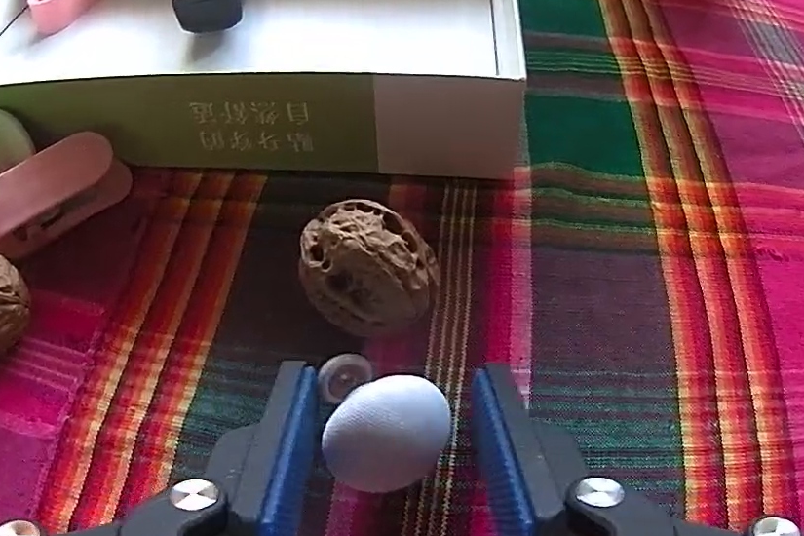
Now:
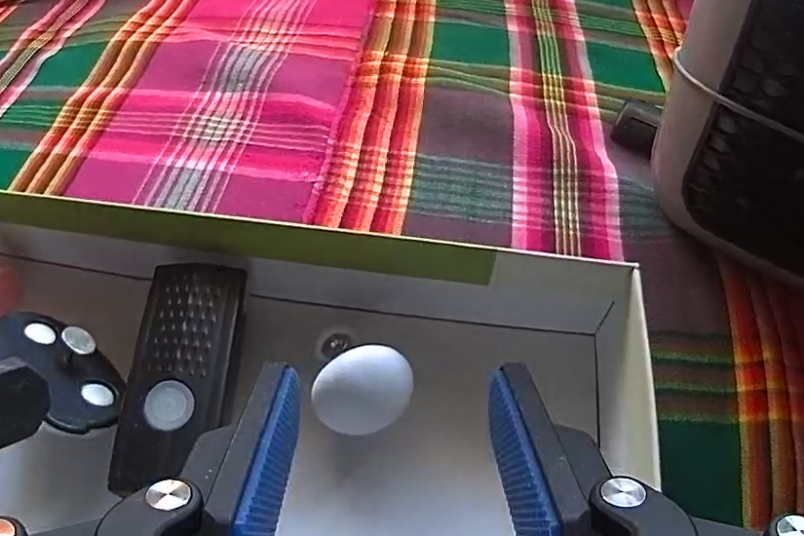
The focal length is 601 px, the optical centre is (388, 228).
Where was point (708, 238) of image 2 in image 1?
out of view
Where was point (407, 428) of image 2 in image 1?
out of view
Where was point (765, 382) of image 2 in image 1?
out of view
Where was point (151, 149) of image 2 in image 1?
out of view
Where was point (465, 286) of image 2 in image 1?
out of view
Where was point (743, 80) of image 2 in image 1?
out of view
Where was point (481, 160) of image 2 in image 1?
out of view
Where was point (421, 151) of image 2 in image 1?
out of view
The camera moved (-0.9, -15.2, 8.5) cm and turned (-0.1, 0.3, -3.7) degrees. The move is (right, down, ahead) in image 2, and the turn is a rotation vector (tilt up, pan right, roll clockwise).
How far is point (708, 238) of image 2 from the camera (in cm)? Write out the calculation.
Same point in image 1: out of view, so can't triangulate
Depth ~ 18.0 cm
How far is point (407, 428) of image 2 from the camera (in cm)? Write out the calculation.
Same point in image 1: out of view, so can't triangulate
Depth ~ 15.0 cm
